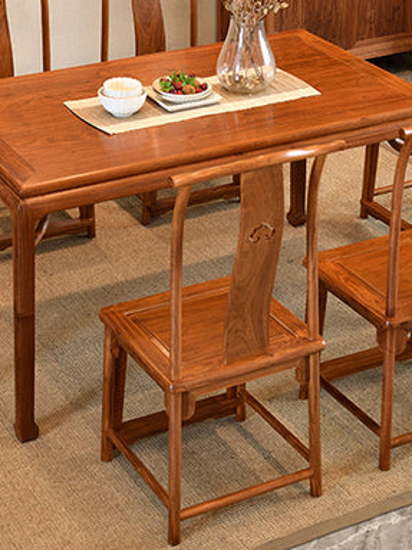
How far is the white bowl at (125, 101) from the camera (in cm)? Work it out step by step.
Endpoints: (98, 98), (146, 98)
True size ≈ 13.7 cm
Size in pixels = 146 − 98 = 48 px
Focal length ≈ 1380 px
Distance = focal length × true size / size in pixels = 1380 × 13.7 / 48 = 393.9 cm
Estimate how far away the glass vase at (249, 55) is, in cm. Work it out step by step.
Endpoints: (232, 17), (232, 93)
True size ≈ 22.5 cm
Size in pixels = 93 − 17 = 76 px
Distance = focal length × true size / size in pixels = 1380 × 22.5 / 76 = 408.6 cm
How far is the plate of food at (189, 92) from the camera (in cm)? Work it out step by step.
Endpoints: (147, 97), (212, 85)
True size ≈ 19.2 cm
Size in pixels = √((212 − 147)² + (97 − 85)²) = 66 px
Distance = focal length × true size / size in pixels = 1380 × 19.2 / 66 = 401.5 cm
